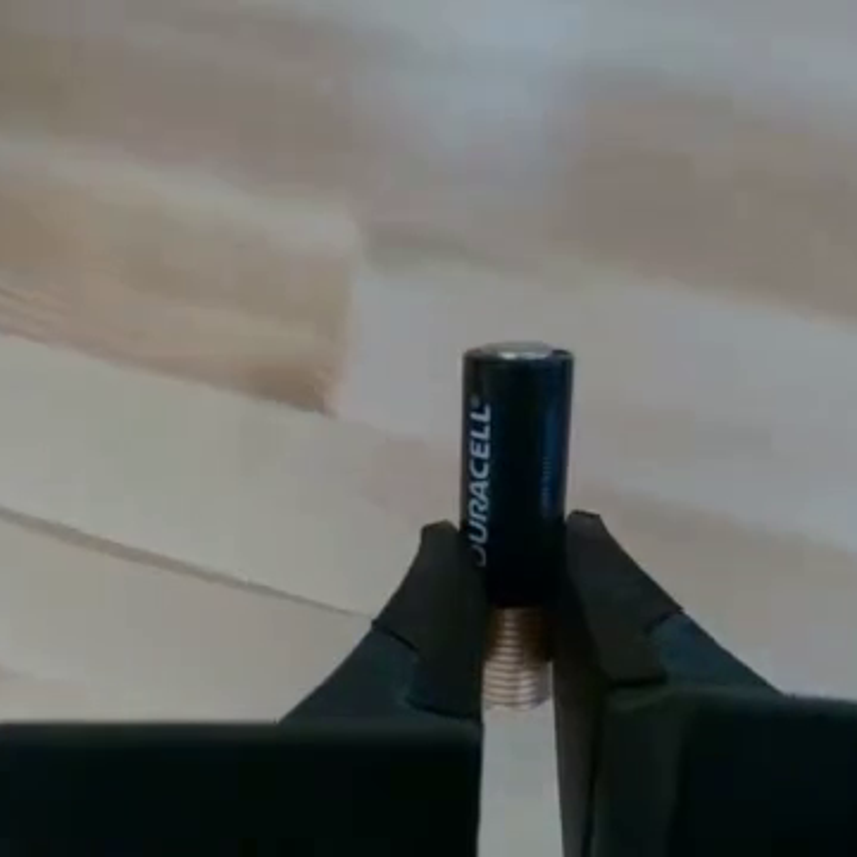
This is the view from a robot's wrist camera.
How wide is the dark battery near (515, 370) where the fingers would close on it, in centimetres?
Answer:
The dark battery near (515, 370): about 1.2 centimetres.
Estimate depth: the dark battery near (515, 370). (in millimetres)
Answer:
88 millimetres.
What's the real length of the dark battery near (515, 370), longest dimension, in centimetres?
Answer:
It measures roughly 3.0 centimetres.
